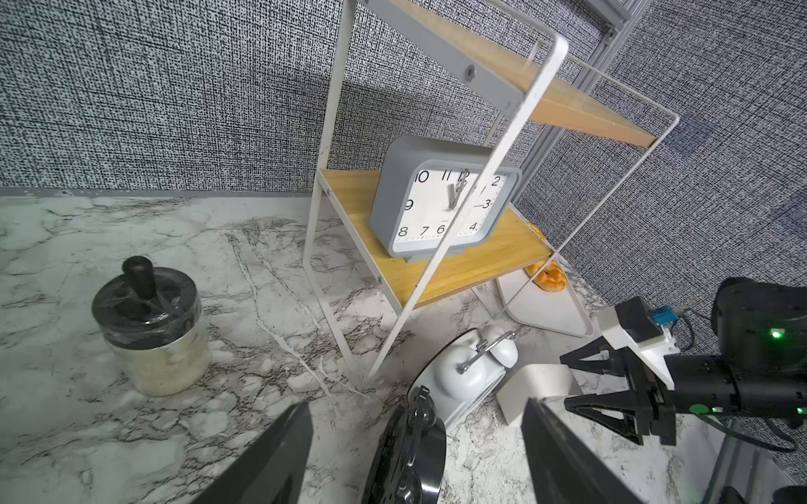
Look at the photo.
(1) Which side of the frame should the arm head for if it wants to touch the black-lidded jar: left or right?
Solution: left
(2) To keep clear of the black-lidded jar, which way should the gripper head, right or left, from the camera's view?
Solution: right
